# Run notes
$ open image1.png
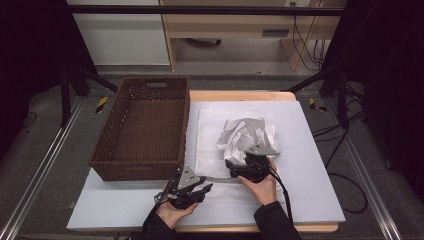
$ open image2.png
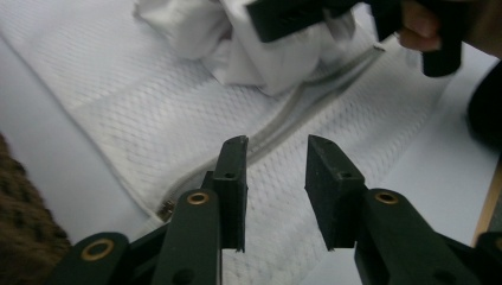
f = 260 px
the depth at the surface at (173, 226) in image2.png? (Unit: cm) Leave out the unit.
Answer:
6.0
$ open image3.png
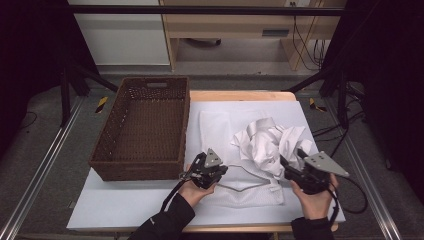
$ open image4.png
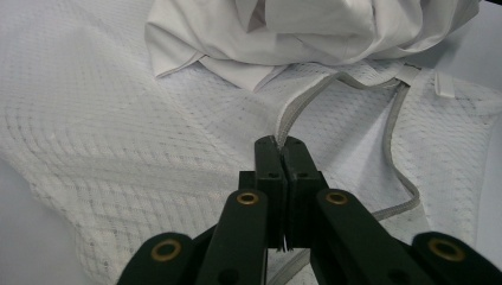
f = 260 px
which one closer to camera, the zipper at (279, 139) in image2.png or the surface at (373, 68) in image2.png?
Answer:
zipper at (279, 139) in image2.png
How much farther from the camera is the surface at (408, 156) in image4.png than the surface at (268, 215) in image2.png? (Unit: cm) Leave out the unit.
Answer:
2.5
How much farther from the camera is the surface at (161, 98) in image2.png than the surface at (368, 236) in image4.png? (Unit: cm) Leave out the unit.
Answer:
14.5
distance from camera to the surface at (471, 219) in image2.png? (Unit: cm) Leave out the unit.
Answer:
15.6
